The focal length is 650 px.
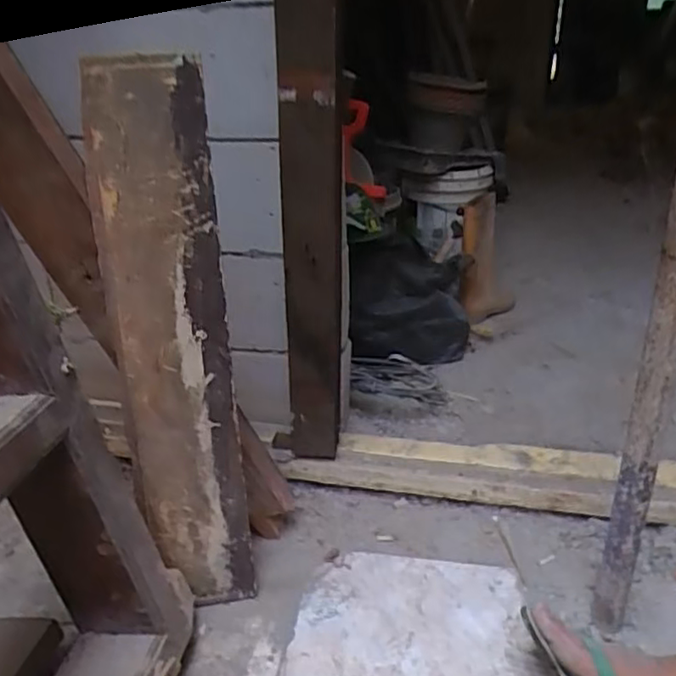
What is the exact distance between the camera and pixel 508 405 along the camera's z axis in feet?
4.847

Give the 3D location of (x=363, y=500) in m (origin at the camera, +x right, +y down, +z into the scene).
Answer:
(0.047, 0.294, 1.177)

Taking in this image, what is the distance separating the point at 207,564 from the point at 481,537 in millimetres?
449

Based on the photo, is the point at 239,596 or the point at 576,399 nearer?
the point at 239,596

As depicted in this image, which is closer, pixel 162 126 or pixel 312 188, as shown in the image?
pixel 162 126

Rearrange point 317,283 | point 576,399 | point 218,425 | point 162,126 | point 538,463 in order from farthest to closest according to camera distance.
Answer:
point 576,399
point 538,463
point 317,283
point 218,425
point 162,126

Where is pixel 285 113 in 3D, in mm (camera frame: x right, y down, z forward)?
(-78, -335, 970)

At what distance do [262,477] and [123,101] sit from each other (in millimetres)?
584

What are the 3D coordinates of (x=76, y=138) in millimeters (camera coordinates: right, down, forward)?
(-336, -257, 837)

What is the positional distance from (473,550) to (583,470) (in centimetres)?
24.5

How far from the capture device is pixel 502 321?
1.821 m

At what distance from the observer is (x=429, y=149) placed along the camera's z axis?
6.054ft

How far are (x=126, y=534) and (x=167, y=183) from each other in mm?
441

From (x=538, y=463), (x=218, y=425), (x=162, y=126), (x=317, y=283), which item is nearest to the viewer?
(x=162, y=126)

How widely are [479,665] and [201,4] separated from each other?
1.116 meters

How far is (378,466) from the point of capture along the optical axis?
1.160 meters

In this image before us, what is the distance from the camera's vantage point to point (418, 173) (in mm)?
1938

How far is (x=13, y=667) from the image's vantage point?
32.43 inches

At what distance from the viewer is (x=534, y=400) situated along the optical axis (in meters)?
1.499

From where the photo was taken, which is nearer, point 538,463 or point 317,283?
point 317,283

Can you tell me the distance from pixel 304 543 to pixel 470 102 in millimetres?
1363

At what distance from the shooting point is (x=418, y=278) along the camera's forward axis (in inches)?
62.48

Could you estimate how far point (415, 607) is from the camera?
958 mm
